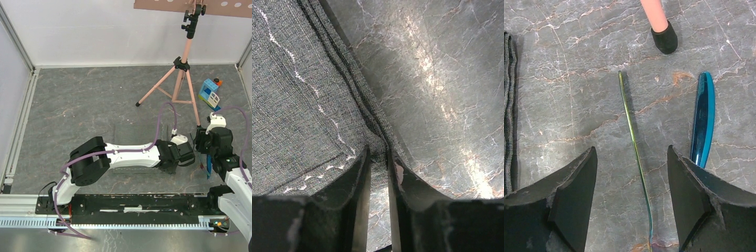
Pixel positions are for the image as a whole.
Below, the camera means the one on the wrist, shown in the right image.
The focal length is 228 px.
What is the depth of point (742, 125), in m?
0.202
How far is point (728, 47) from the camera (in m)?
0.206
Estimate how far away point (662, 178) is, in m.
0.207
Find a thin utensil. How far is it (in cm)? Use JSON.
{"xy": [632, 131], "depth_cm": 20.9}
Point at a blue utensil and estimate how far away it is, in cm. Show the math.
Location: (703, 115)
Opposite edges: (694, 118), (714, 120)
Size in the image = √((714 - 694)² + (120 - 118)²) = 20 px
True size ≈ 1.7 cm
Depth = focal length · true size / size in the image = 228 · 1.7 / 20 = 19.4 cm
